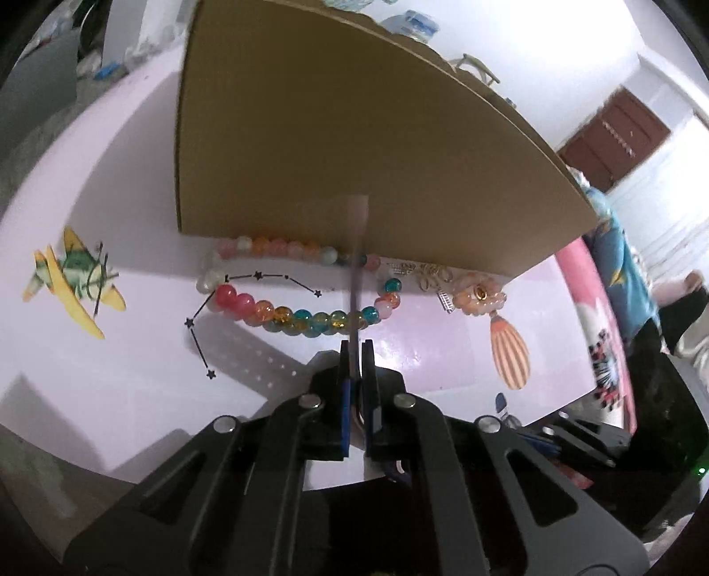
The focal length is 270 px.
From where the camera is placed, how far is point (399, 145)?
0.09 metres

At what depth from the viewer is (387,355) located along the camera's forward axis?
141 millimetres

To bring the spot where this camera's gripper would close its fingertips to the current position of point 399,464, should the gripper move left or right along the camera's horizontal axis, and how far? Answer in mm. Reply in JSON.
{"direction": "right", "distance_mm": 23}

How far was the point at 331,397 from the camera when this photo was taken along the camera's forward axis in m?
0.09

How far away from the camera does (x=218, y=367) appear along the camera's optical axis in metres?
0.10

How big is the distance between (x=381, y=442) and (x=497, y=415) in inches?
5.40

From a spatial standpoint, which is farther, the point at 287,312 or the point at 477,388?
the point at 477,388

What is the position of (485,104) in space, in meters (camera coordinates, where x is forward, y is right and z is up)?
(0.074, 0.047, 0.064)

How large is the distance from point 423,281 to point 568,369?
0.727ft

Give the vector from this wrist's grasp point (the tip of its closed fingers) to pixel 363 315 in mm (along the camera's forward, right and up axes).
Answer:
(7, 4, 18)

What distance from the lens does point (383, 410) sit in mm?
83

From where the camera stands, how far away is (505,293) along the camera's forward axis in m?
0.23

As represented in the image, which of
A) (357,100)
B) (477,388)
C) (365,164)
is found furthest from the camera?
(477,388)

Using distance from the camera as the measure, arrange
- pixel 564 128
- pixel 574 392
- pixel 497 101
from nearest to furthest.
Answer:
pixel 574 392 → pixel 497 101 → pixel 564 128

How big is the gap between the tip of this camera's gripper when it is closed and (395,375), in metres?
0.03

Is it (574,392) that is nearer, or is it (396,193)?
(396,193)

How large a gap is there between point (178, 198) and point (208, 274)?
0.04m

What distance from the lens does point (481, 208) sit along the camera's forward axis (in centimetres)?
13.5

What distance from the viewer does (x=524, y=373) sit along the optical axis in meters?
0.19

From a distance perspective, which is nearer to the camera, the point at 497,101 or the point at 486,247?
the point at 486,247

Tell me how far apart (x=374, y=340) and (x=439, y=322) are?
0.05 meters

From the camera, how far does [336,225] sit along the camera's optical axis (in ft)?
0.44

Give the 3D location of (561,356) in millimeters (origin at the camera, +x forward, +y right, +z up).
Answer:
(226, 225, -82)

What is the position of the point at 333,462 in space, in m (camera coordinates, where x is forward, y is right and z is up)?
(0.102, -0.010, -0.081)

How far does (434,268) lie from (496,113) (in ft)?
0.41

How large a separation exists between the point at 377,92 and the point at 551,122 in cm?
312.0

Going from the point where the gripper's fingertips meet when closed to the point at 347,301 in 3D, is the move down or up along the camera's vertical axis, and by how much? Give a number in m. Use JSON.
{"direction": "up", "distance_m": 0.024}
